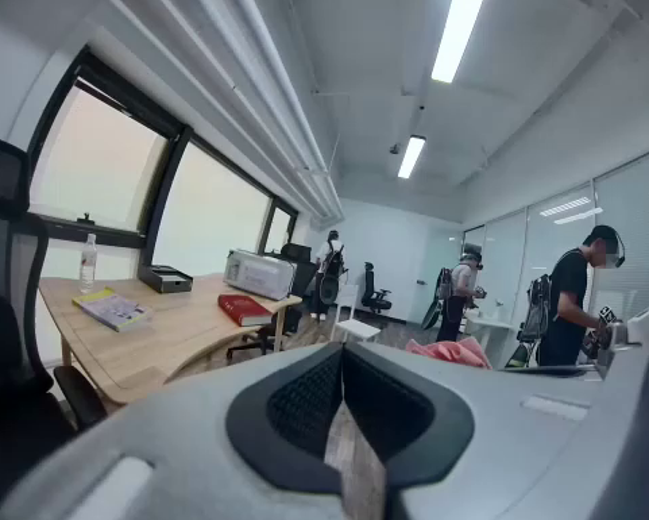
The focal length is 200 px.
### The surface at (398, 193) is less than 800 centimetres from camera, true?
Yep

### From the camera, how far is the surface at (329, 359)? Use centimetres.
10.0 centimetres

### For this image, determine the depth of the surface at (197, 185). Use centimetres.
160.4 centimetres

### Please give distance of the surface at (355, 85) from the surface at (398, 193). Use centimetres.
280.6 centimetres

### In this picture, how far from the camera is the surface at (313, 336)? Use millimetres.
2745 millimetres

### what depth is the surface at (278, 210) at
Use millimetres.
3208 millimetres

